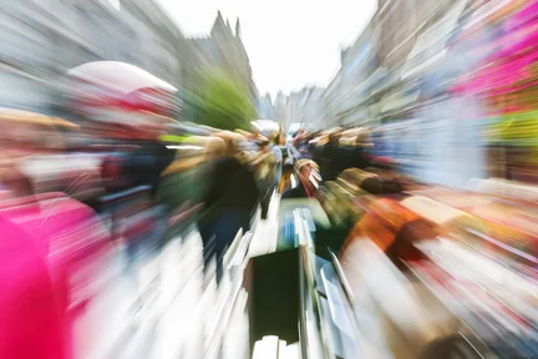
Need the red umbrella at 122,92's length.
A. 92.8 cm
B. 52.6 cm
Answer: A
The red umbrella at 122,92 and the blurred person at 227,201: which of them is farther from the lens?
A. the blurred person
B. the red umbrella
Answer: A
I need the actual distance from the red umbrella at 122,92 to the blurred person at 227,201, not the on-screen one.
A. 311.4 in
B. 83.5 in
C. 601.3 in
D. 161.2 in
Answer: B
